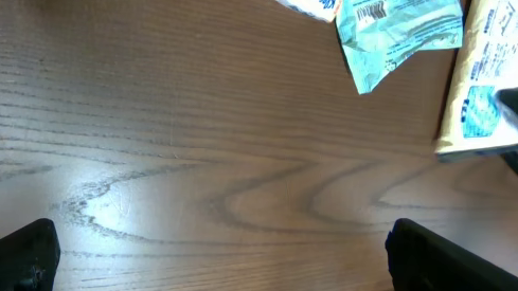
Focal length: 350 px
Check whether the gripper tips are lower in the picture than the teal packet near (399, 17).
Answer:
Yes.
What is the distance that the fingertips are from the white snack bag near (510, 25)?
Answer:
About 389 millimetres.
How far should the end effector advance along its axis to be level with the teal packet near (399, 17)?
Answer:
That'd be 201 millimetres.
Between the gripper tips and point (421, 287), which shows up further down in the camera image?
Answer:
In the camera image, point (421, 287) appears further down.
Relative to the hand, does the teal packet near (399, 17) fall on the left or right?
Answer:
I'd say right.
